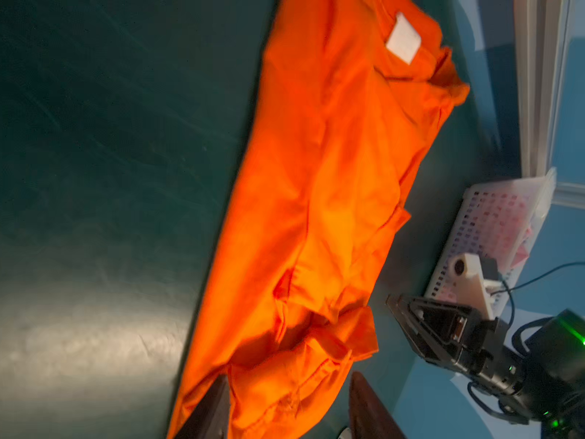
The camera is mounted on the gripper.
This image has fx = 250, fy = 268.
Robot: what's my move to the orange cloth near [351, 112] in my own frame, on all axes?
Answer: 4.7 cm to the right, 7.9 cm up, 13.6 cm forward.
